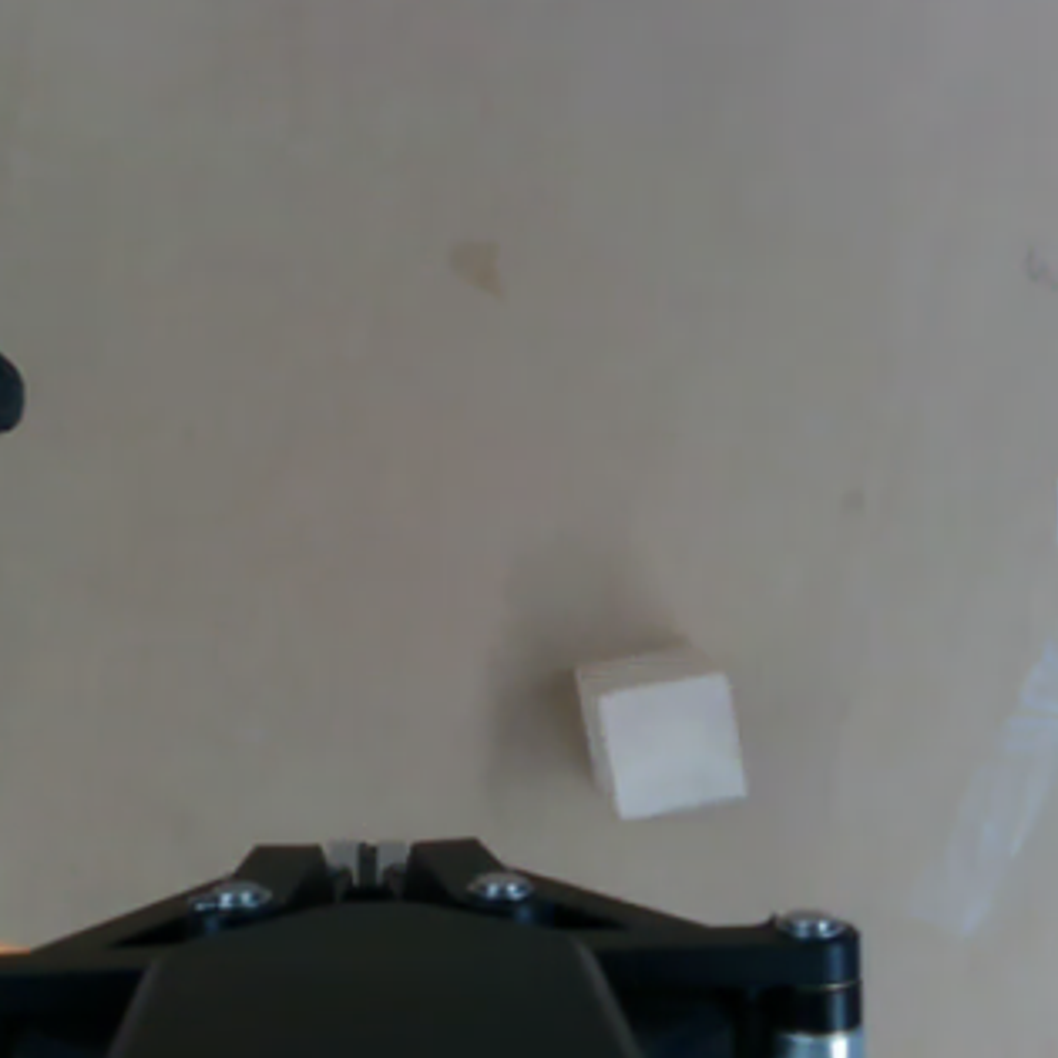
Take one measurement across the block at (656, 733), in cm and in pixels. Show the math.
Physical span: about 3.4 cm
Edge pixels: (589, 747), (734, 718)
Apparent span = sqrt((734 - 589)^2 + (747 - 718)^2) = 148 px
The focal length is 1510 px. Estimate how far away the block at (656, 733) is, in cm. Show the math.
Depth = focal length * physical span / apparent span = 1510 * 3.4 / 148 = 34.7 cm
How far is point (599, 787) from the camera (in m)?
0.378
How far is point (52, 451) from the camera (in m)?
0.365
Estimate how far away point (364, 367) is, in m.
0.367
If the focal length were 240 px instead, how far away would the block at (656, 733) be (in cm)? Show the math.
Depth = focal length * physical span / apparent span = 240 * 3.4 / 148 = 5.5 cm
